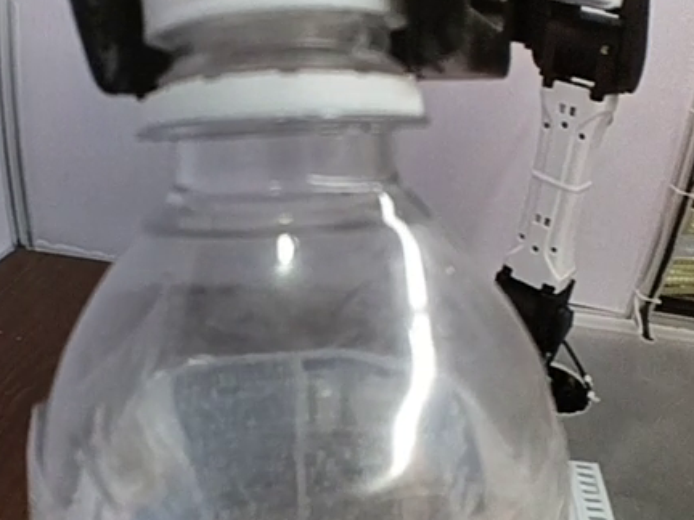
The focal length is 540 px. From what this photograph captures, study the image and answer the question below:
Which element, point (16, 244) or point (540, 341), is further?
point (16, 244)

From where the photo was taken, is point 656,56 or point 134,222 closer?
point 656,56

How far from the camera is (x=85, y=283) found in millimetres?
698

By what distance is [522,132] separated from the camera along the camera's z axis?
69.1 centimetres

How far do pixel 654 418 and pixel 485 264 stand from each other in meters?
0.330

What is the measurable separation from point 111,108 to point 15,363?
396 millimetres

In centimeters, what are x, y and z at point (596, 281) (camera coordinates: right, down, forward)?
(37.6, 2.9, 75.5)

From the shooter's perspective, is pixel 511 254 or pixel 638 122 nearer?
pixel 511 254

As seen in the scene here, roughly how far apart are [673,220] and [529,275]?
0.354 metres

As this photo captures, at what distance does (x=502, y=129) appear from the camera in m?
0.695

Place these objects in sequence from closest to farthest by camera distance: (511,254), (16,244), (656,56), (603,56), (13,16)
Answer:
1. (603,56)
2. (511,254)
3. (656,56)
4. (13,16)
5. (16,244)

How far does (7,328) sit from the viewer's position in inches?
22.67

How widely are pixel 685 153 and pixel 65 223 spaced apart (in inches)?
37.52

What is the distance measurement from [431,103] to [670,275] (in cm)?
55.1

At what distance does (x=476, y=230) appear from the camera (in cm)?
76.1

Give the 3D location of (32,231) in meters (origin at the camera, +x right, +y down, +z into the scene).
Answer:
(-0.540, -0.053, 0.822)

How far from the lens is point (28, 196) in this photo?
795 mm

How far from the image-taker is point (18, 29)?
0.675 meters

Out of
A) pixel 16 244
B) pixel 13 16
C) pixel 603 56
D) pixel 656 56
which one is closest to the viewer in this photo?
pixel 603 56

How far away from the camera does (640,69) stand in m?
0.408

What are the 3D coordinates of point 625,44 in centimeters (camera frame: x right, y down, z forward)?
(23.5, -18.1, 38.9)

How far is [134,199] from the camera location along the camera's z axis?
0.774 meters

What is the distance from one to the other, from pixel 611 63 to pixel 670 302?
24.23 inches
